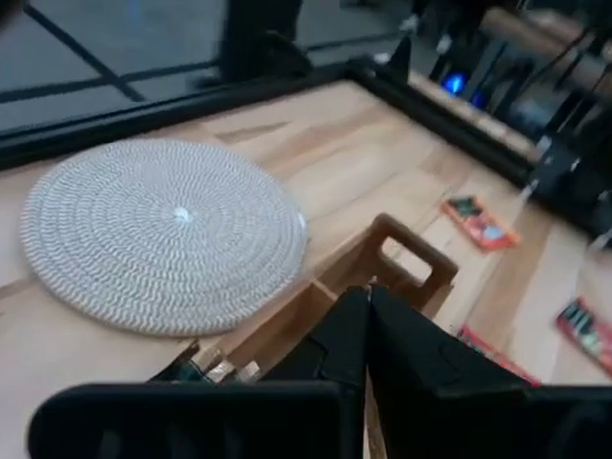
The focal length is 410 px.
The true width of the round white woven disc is 187 mm.
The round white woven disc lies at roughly 292 mm from the camera.
